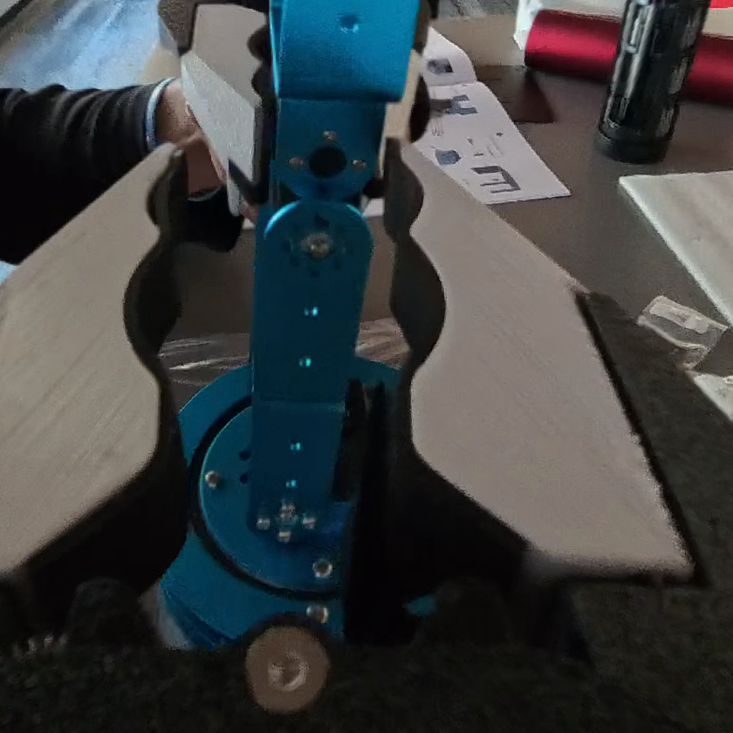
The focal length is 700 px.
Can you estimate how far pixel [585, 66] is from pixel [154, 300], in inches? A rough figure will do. 27 in
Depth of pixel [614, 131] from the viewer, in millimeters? 561 mm
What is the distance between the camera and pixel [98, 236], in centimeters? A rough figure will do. 10 cm
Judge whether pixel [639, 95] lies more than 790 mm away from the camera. No
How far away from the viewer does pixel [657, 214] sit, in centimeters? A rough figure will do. 51 cm
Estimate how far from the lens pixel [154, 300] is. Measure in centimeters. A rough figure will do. 10 cm
